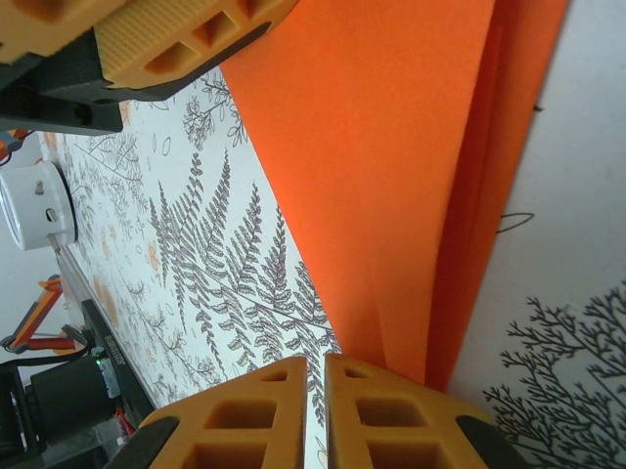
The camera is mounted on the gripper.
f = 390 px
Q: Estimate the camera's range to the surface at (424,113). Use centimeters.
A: roughly 6.7 centimeters
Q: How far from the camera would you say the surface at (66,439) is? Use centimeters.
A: roughly 31.8 centimeters
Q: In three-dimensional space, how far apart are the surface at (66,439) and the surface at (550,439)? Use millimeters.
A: roughly 378 millimeters
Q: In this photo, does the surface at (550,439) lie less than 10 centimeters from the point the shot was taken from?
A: yes
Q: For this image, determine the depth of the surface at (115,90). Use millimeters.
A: roughly 83 millimeters
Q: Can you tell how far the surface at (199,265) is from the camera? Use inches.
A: roughly 6.5 inches
